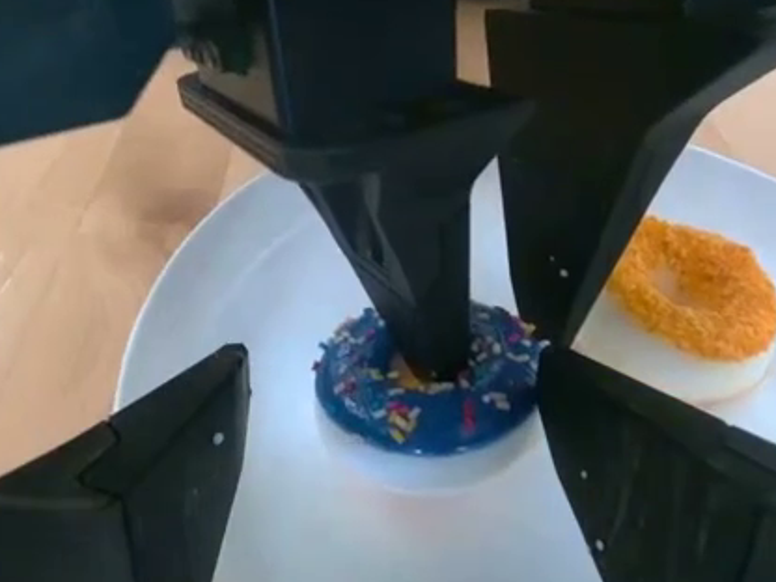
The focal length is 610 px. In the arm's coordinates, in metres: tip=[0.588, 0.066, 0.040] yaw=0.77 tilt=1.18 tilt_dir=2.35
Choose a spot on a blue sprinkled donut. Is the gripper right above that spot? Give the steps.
Blue sprinkled donut: at (368, 407)
Going straight down, the gripper lands at: (388, 387)
Offset right in the image: about -0.004 m
Offset up in the image: about 0.001 m
Image right, in the arm's axes = (cos(yaw), sin(yaw)) = (cos(0.77), sin(0.77)) = (0.718, 0.696)
Image up, in the arm's axes = (-sin(yaw), cos(yaw)) = (-0.696, 0.718)
Move = offset right * image right + offset up * image up = -0.004 * (0.718, 0.696) + 0.001 * (-0.696, 0.718) = (-0.004, -0.002) m
Target = tip + move = (0.588, 0.066) + (-0.004, -0.002) = (0.584, 0.064) m
Length of the move = sqrt((-0.004)^2 + (-0.002)^2) = 0.004 m
Lined up (within 0.02 m)? 0.004 < 0.02, so yes
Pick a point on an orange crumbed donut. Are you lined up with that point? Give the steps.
Orange crumbed donut: at (694, 295)
Going straight down, the gripper lands at: (388, 387)
Offset right in the image: about 0.075 m
Offset up in the image: about 0.036 m
Image right, in the arm's axes = (cos(yaw), sin(yaw)) = (cos(0.77), sin(0.77)) = (0.718, 0.696)
Image up, in the arm's axes = (-sin(yaw), cos(yaw)) = (-0.696, 0.718)
Move = offset right * image right + offset up * image up = 0.075 * (0.718, 0.696) + 0.036 * (-0.696, 0.718) = (0.029, 0.078) m
Target = tip + move = (0.588, 0.066) + (0.029, 0.078) = (0.617, 0.144) m
Length of the move = sqrt(0.029^2 + 0.078^2) = 0.083 m
Lined up (within 0.02 m)? 0.083 >= 0.02, so no
